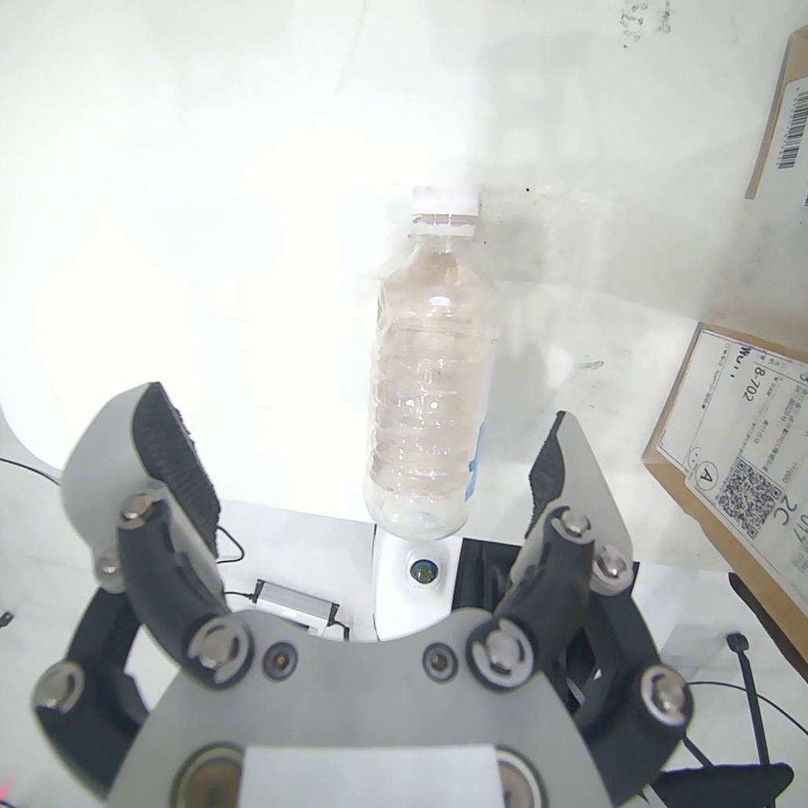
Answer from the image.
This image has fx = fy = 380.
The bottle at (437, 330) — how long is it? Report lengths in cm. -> 17.5
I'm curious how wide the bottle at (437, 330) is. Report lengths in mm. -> 59
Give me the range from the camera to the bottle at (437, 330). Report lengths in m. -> 0.172
